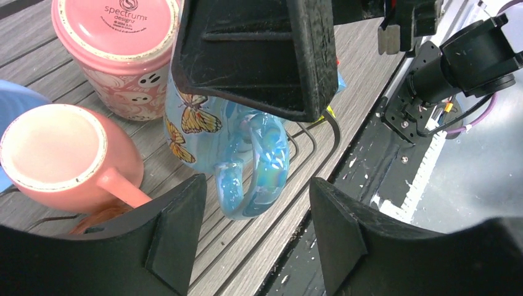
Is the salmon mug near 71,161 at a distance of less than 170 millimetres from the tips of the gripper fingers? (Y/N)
Y
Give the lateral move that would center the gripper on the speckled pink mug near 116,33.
left by 96 millimetres
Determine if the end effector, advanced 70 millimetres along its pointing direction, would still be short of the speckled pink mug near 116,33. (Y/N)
Y
